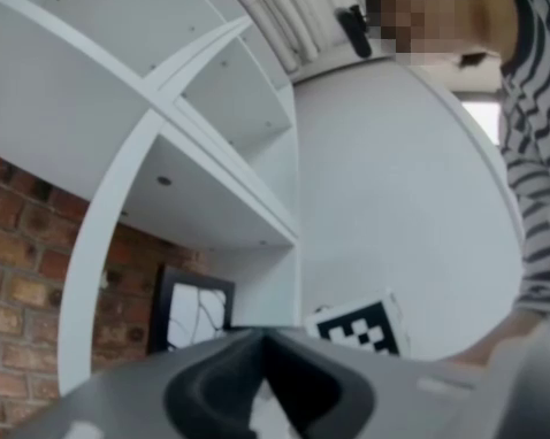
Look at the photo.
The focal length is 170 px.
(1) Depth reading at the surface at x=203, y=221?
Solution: 226mm
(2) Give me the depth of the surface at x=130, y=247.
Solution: 294mm
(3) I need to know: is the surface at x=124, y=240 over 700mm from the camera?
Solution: no
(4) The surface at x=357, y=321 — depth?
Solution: 103mm
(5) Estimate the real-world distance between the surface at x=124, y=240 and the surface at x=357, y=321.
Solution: 412mm
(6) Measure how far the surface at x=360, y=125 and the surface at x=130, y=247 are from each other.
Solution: 1248mm
